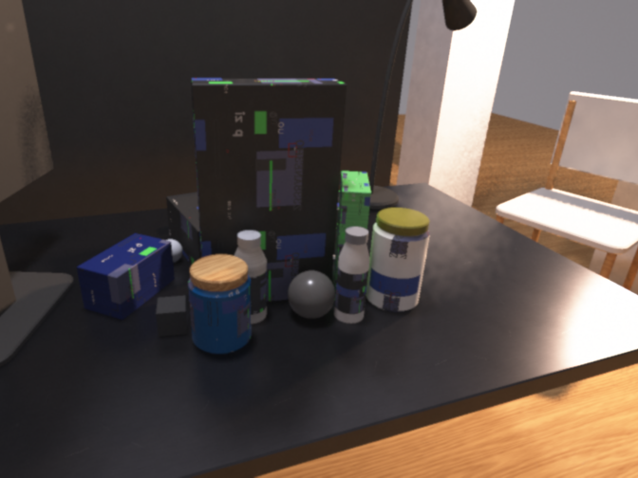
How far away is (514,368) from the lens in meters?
0.603

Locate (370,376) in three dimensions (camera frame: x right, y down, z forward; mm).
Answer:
(62, 166, 571)

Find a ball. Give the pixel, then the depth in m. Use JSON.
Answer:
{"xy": [311, 294], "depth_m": 0.634}

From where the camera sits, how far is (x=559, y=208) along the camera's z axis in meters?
1.836

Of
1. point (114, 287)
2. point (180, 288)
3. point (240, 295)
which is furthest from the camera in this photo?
point (180, 288)

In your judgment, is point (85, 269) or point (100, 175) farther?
point (100, 175)

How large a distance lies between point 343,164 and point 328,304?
0.774 metres

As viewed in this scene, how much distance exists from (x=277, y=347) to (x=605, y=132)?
69.01 inches

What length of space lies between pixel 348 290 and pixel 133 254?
0.314 metres

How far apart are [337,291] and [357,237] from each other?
9.1cm

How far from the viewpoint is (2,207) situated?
1.045 meters

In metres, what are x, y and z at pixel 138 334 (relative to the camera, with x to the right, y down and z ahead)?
(-0.240, 0.127, 0.614)

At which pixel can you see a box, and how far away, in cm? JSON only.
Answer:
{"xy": [126, 275], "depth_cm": 62.9}

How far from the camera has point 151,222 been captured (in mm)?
941

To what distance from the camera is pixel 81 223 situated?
91.8 centimetres

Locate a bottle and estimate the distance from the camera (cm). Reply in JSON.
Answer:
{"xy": [352, 276], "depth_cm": 63.6}

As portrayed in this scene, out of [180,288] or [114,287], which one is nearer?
[114,287]

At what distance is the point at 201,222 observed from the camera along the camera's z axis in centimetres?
62.2

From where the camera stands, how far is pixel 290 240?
670 mm

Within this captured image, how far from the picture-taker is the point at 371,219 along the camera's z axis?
1.015 meters
